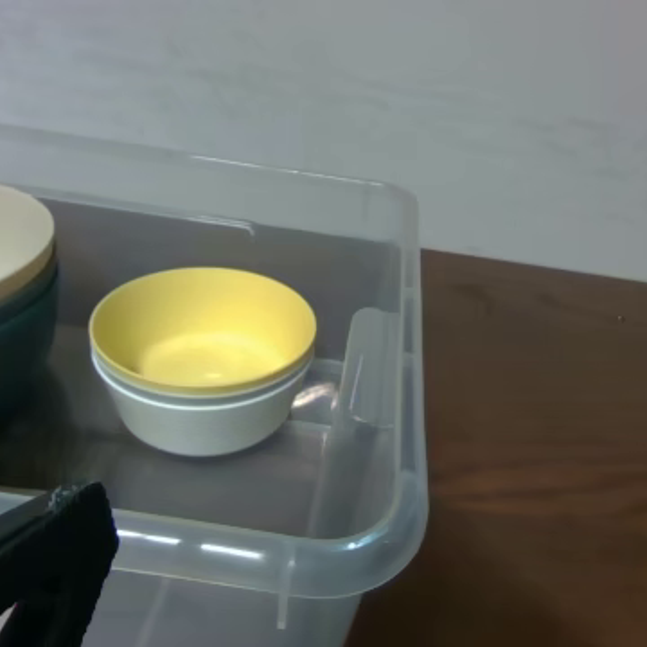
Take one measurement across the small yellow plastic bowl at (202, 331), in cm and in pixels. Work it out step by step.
Real size: about 11.5 cm
Edges: (90, 331), (315, 331)
Size in pixels = 315 - 90 = 225 px
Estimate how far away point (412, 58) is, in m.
0.512
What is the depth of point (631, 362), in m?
0.473
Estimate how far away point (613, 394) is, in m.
0.429
